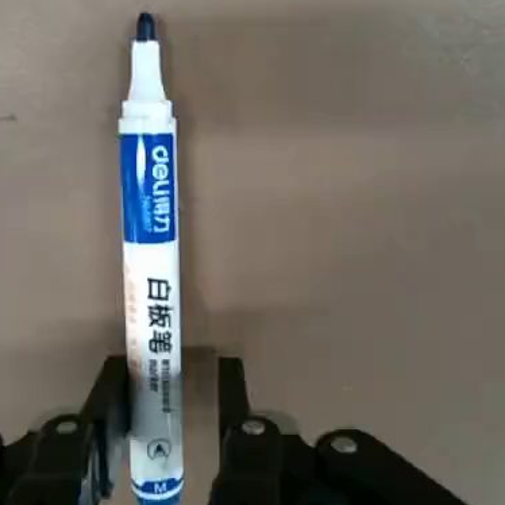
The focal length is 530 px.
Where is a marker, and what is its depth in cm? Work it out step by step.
Location: (149, 126)
Edges: (123, 262), (179, 261)
Apparent span = sqrt((179 - 123)^2 + (262 - 261)^2) = 56 px
True span ≈ 1.4 cm
Distance = focal length * true span / apparent span = 530 * 1.4 / 56 = 13.2 cm
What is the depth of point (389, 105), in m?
0.142
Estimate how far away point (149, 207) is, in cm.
13.0
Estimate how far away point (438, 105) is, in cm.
14.2
